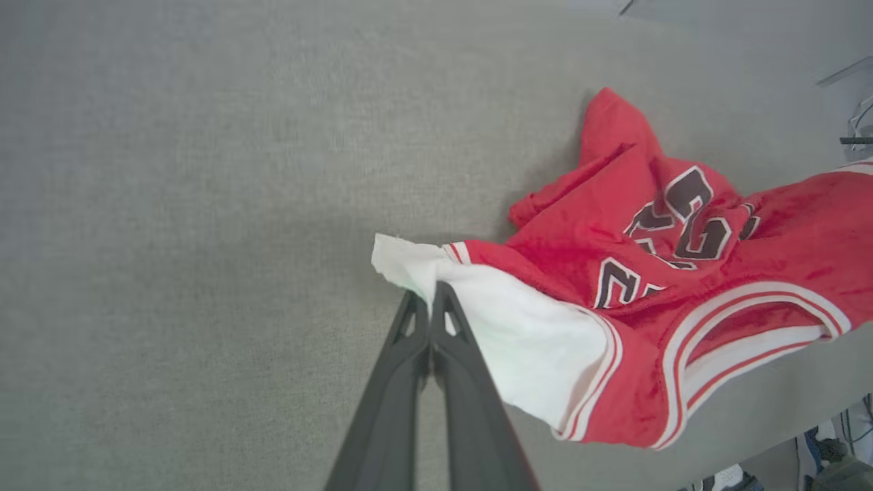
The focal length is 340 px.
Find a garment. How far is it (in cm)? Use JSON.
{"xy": [711, 277], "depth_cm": 22.4}
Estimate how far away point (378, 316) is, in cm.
22.8
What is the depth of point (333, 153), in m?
0.243
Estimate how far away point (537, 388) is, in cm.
14.6
